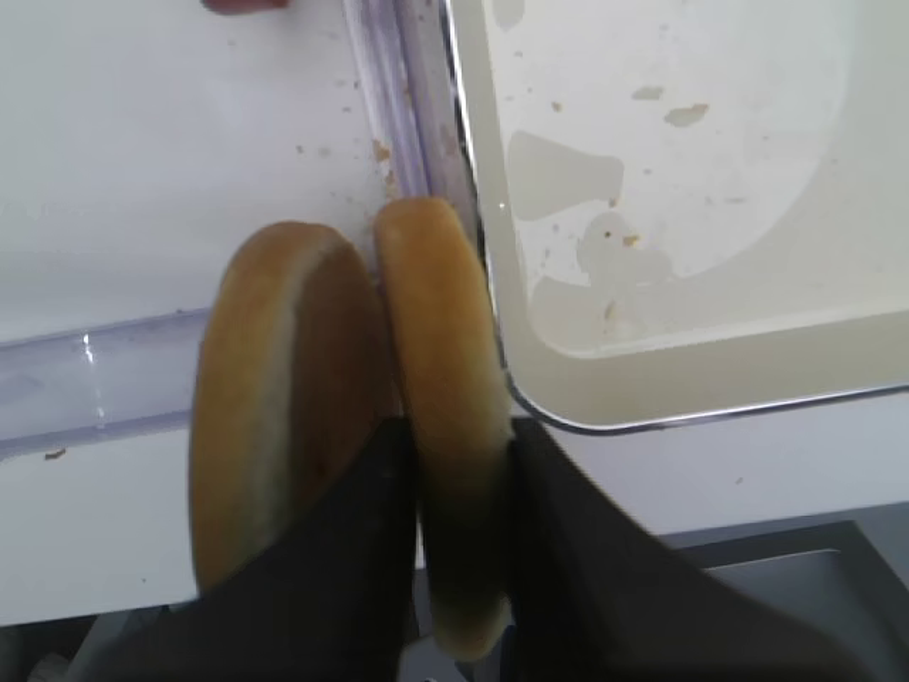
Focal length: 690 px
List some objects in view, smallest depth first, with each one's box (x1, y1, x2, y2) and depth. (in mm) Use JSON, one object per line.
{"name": "clear plastic tray", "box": [0, 0, 459, 459], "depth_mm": 179}
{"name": "beige plastic tray", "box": [447, 0, 909, 431], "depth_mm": 187}

